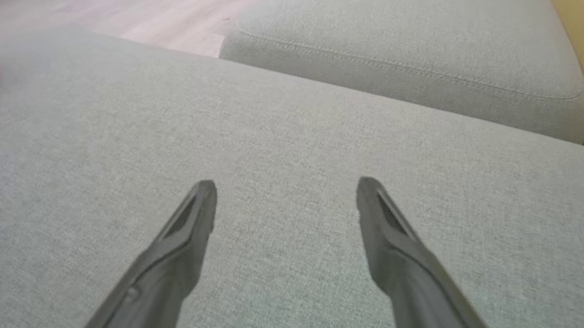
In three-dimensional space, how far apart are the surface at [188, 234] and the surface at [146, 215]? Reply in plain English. From the surface at [188, 234] to the surface at [146, 215] it is 15.3 cm.
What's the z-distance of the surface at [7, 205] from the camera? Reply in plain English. The camera is separated from the surface at [7, 205] by 22.4 cm.
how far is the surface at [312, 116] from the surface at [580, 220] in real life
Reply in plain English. The distance from the surface at [580, 220] to the surface at [312, 116] is 20.6 cm.
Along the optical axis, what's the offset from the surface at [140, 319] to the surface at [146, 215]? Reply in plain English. In this image, the surface at [146, 215] is behind the surface at [140, 319] by roughly 15.7 cm.
